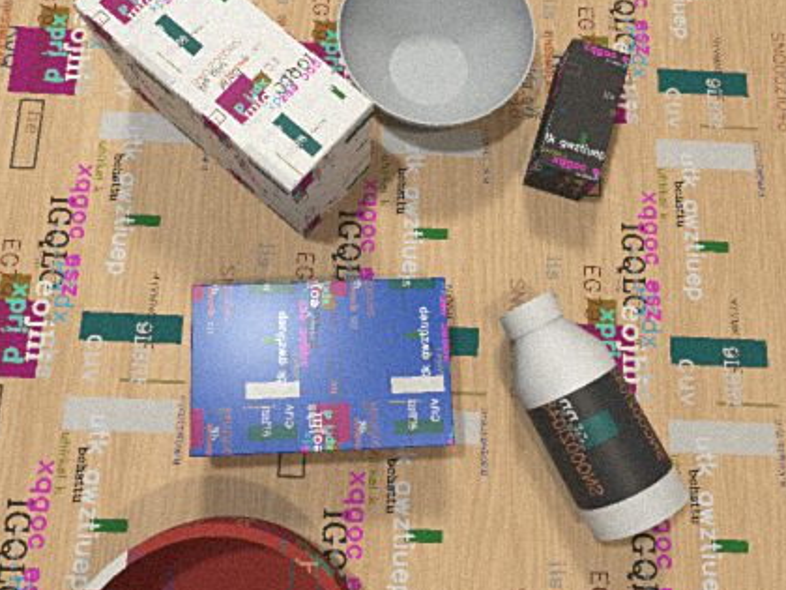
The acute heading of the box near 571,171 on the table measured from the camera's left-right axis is 73 deg.
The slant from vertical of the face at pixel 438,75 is 90 deg.
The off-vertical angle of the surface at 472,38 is 46 deg.
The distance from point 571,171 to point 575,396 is 0.115 meters.
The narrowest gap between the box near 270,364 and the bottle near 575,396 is 0.028 meters.
